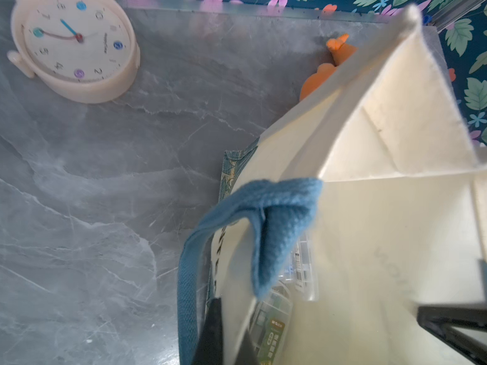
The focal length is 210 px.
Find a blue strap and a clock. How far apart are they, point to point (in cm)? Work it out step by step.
Blue strap: at (280, 221), depth ≈ 7.7 cm
Clock: at (74, 49), depth ≈ 24.7 cm
Difference in the image plane ≈ 26.0 cm
Depth difference = 24.7 - 7.7 = 17.0 cm
Distance = sqrt(difference in the image plane^2 + depth difference^2) = sqrt(26.0^2 + 17.0^2) = 31.1 cm
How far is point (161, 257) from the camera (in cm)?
27.3
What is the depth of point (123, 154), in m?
0.276
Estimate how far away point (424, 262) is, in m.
0.175
